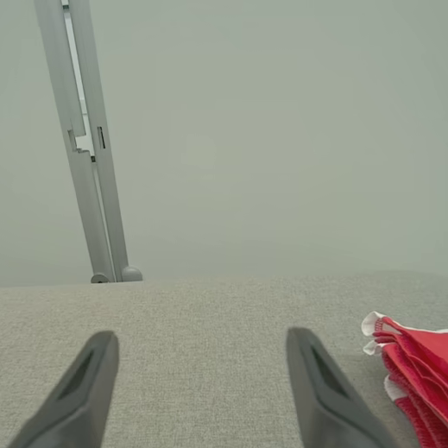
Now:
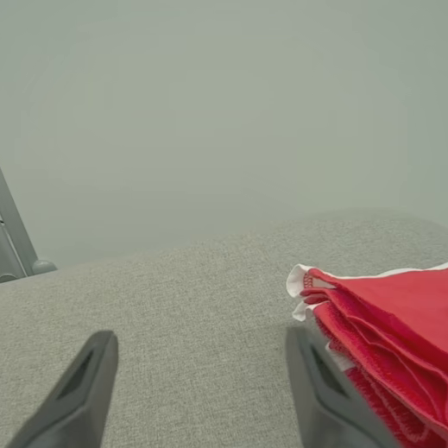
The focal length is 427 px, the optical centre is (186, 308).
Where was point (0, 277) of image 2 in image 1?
[94, 276]
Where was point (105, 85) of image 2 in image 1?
[217, 130]
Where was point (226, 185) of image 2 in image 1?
[304, 229]
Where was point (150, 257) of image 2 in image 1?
[242, 284]
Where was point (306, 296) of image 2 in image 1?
[377, 336]
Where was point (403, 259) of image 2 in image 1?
out of view
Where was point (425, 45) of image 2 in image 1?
out of view
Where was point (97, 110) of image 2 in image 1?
[206, 149]
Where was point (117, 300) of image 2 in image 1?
[216, 314]
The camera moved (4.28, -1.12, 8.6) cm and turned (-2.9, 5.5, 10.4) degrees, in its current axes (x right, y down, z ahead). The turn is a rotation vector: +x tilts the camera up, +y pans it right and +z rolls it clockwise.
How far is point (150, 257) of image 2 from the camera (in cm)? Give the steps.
In image 1: (242, 284)
Lens distortion: small
With the camera's turn undone = (242, 284) rotated by (2.9, -5.5, -10.4) degrees = (194, 257)
Parallax in x = 194 − 150 = 44 px
Pixels from centre = 194 − 186 = 8 px
Depth = (focal length × move right − pixels from centre × move ahead) / parallax = (427 × 4.28 − 8 × 8.6) / 44 = (1827.56 − 68.8) / 44 = 1758.76 / 44 = 40.0 cm
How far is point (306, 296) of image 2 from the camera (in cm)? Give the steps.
In image 1: (377, 336)
Lens distortion: small
With the camera's turn undone = (377, 336) rotated by (2.9, -5.5, -10.4) degrees = (330, 284)
Parallax in x = 330 − 306 = 24 px
Pixels from centre = 330 − 186 = 144 px
Depth = (focal length × move right − pixels from centre × move ahead) / parallax = (427 × 4.28 − 144 × 8.6) / 24 = (1827.56 − 1238.4) / 24 = 589.16 / 24 = 24.5 cm
